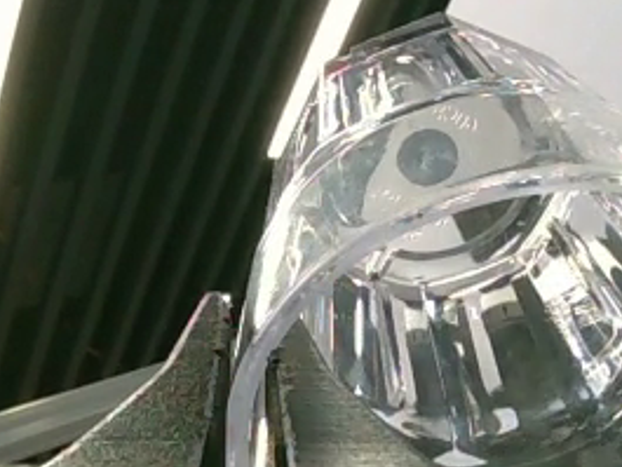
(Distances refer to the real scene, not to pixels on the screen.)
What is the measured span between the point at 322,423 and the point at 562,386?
0.09m

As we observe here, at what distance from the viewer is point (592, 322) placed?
18.0 cm

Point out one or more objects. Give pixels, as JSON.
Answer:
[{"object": "glass", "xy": [545, 287]}]

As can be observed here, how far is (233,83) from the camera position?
2429 mm

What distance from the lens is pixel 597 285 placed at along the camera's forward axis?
0.18 m

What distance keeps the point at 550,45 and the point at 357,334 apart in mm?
586

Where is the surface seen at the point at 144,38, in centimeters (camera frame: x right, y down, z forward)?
(-38.7, -45.2, 210.4)

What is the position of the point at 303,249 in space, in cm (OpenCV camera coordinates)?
(-0.1, 0.2, 13.2)

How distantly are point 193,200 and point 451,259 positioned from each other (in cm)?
244.7

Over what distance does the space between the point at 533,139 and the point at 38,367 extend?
8.679ft

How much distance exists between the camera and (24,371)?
2.58 m

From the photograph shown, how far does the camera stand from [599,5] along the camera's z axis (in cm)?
68.7

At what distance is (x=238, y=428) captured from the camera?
0.13m

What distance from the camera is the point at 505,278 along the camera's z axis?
190mm

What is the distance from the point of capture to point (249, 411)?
128 mm
